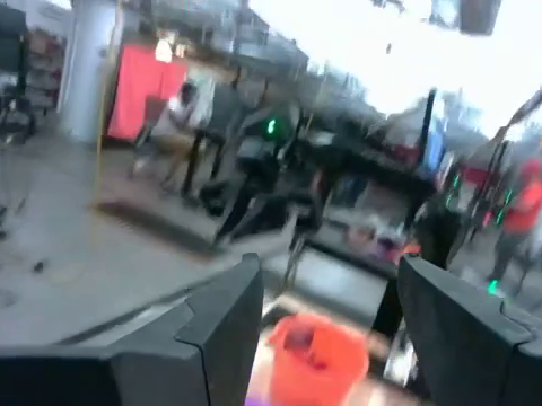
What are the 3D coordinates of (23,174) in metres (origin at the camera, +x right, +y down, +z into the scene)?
(-2.619, -0.305, 4.064)

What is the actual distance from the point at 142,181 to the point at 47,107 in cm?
181.6

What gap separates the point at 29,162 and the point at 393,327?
4.72m

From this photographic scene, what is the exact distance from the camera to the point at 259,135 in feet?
1.72

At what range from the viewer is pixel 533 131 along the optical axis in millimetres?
3883

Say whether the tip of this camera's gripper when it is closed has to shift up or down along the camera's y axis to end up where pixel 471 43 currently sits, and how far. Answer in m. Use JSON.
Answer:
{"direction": "up", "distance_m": 1.657}

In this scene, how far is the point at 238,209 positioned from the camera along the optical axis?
0.50 meters

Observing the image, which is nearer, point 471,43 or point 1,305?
point 1,305

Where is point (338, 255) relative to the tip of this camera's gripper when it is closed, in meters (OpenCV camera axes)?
(0.197, 0.147, 1.046)

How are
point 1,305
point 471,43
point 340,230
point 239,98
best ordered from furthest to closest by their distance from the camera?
1. point 239,98
2. point 471,43
3. point 1,305
4. point 340,230

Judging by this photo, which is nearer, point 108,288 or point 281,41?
point 108,288

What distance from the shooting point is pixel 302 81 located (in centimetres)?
447.7

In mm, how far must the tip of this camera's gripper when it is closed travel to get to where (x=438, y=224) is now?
572

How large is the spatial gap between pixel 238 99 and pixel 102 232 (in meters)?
2.20

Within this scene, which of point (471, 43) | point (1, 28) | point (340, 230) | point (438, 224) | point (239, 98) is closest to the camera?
point (438, 224)

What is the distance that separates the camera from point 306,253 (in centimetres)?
124.1

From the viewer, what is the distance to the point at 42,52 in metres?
5.08

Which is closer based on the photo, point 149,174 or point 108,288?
point 108,288

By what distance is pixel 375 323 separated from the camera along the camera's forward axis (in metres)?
1.13

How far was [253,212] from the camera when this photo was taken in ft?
1.57

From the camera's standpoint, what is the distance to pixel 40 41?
198.37 inches

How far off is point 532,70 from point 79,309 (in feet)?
13.98

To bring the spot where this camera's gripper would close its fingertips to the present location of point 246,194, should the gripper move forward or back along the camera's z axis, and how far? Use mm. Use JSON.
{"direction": "forward", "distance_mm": 400}

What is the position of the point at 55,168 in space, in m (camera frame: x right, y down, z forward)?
(-2.566, -0.412, 4.567)

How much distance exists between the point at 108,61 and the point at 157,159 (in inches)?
60.97

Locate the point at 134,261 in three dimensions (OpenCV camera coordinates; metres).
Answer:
(-1.035, 0.445, 2.876)

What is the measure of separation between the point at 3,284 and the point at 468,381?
2.67 metres
